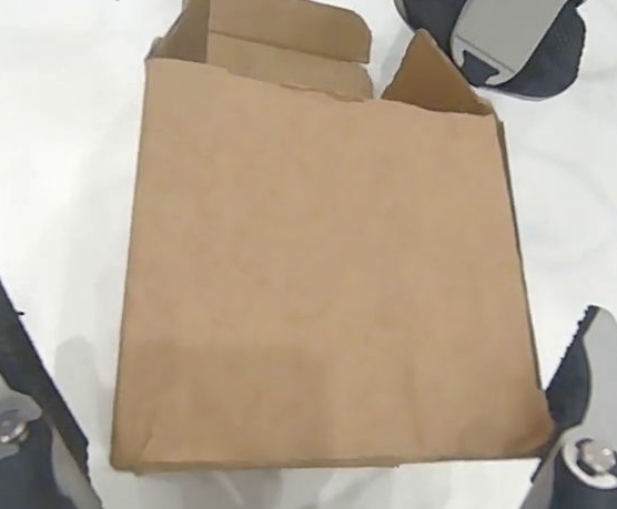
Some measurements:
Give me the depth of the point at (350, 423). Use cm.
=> The point at (350, 423) lies at roughly 8.8 centimetres from the camera.
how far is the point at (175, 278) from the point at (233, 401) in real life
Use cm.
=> The distance from the point at (233, 401) to the point at (175, 278) is 2.3 centimetres.
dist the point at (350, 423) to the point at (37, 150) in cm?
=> The estimated distance from the point at (37, 150) to the point at (350, 423) is 15.0 centimetres.
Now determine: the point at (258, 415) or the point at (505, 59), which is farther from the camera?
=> Of the point at (258, 415) and the point at (505, 59), the more remote from the camera is the point at (505, 59).
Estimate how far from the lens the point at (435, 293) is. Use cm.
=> From the lens, the point at (435, 293) is about 10.2 centimetres away.
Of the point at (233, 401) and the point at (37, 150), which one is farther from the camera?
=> Of the point at (37, 150) and the point at (233, 401), the more distant from the viewpoint is the point at (37, 150).
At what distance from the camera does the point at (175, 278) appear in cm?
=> Along the camera's viewing axis, the point at (175, 278) is 9.2 centimetres out.
